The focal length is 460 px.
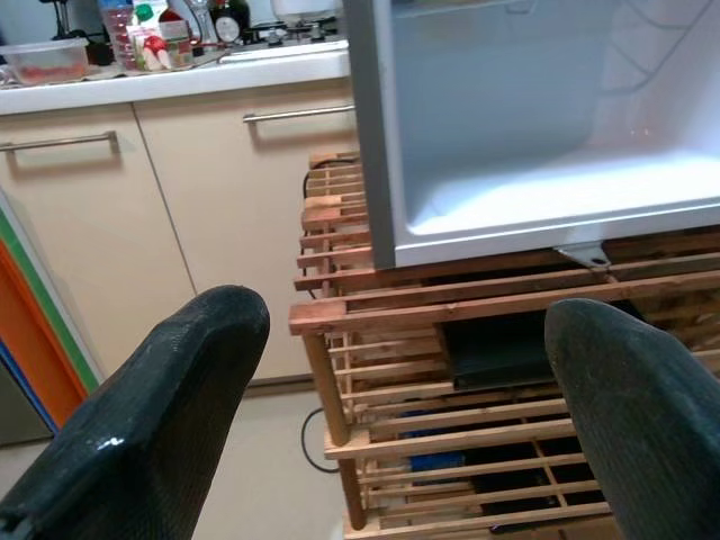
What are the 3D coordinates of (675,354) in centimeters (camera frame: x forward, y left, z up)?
(7.0, -4.8, -1.4)

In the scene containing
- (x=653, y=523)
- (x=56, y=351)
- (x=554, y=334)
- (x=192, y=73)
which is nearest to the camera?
(x=653, y=523)

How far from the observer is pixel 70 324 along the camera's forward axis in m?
0.994

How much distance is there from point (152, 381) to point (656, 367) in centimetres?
7.4

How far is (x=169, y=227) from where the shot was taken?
0.899m

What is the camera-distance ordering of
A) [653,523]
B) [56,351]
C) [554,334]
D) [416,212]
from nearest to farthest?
[653,523] → [554,334] → [416,212] → [56,351]

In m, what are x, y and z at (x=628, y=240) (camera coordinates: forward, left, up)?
(0.476, -0.276, 0.027)

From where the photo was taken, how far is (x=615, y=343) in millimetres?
79

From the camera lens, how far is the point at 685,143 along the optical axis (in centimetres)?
52.8

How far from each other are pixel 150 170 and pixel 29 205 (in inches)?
9.73

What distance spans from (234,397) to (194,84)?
31.66 inches

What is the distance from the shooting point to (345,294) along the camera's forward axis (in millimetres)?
482

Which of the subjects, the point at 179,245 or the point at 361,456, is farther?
the point at 179,245

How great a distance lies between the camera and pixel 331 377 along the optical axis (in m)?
0.466

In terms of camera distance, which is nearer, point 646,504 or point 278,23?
point 646,504

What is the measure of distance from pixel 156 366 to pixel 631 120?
680 millimetres

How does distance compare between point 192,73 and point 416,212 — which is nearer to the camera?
point 416,212

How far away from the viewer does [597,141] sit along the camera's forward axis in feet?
1.987

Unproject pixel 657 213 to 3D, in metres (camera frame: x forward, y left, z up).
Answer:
(0.452, -0.291, 0.052)

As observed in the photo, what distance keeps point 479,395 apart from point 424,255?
0.215 m

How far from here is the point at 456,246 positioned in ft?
1.493

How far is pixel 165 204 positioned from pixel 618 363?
0.912 m

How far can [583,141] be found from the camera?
0.609m
